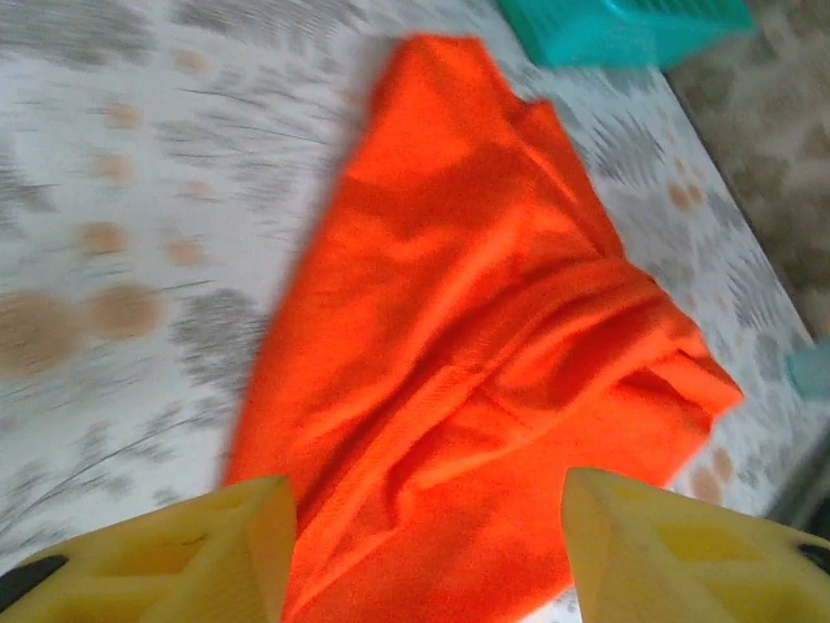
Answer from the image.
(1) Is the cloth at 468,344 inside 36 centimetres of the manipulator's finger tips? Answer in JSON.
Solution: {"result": true}
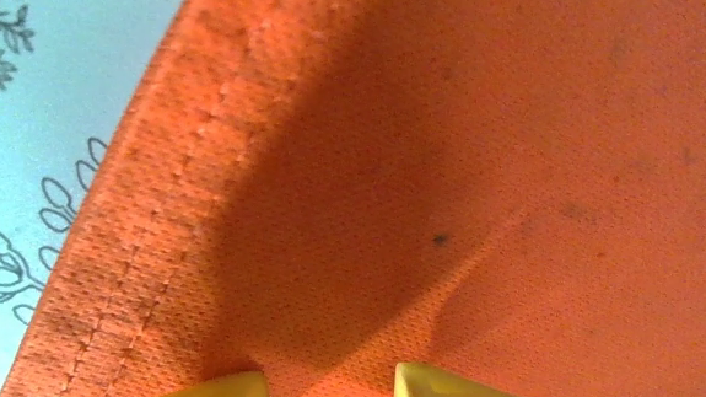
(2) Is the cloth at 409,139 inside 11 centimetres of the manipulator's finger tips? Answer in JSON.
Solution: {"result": true}
